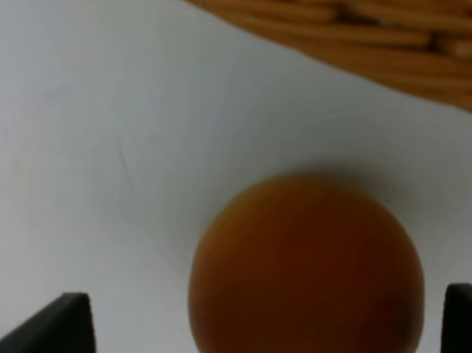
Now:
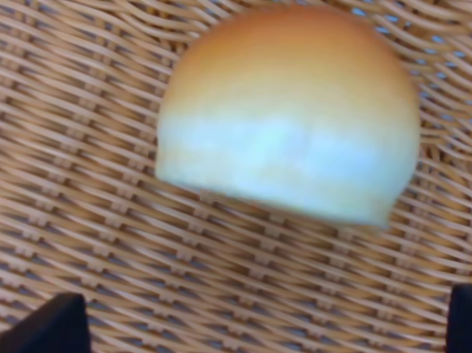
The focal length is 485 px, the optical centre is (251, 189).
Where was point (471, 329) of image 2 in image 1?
on the gripper
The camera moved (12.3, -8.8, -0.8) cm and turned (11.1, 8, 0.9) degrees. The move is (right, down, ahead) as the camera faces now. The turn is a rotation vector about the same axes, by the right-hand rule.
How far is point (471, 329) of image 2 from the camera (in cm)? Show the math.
Same point in image 1: it moves with the camera, so can't triangulate
Depth: about 10.7 cm
